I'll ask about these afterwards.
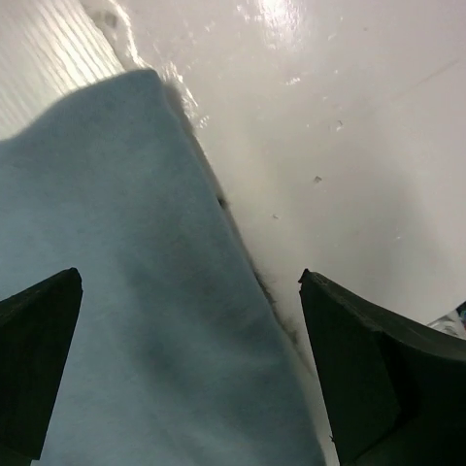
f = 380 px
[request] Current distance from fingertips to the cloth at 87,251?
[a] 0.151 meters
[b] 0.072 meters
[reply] b
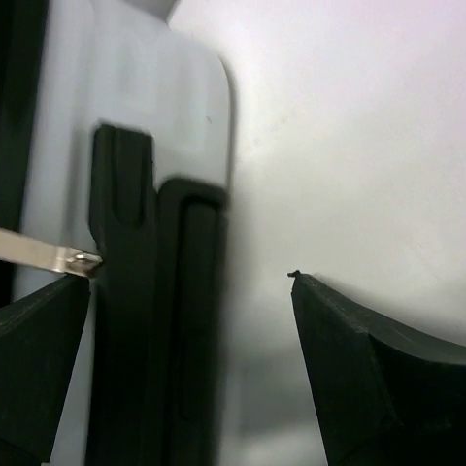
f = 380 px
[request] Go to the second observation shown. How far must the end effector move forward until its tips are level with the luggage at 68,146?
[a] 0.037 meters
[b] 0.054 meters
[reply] a
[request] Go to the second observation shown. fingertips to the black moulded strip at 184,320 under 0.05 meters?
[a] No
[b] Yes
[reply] b
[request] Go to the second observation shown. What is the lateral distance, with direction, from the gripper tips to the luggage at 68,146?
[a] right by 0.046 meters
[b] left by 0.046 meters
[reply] b
